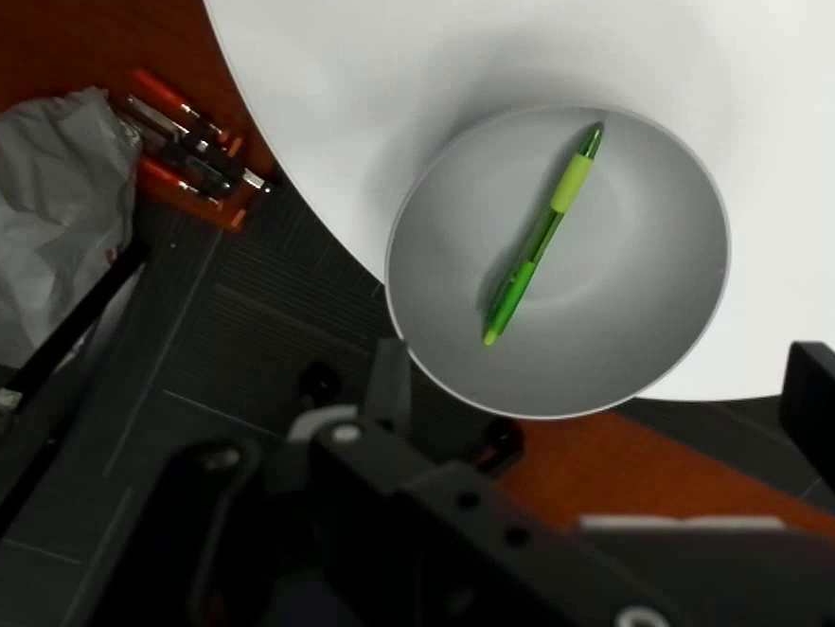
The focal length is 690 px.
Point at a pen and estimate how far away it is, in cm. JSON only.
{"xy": [542, 234], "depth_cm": 36.8}
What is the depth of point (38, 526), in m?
1.420
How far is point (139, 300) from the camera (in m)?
1.207
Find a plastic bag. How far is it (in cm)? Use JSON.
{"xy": [33, 229], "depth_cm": 86.8}
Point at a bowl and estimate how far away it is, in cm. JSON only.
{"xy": [639, 315], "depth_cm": 38.9}
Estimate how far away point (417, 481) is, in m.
0.096
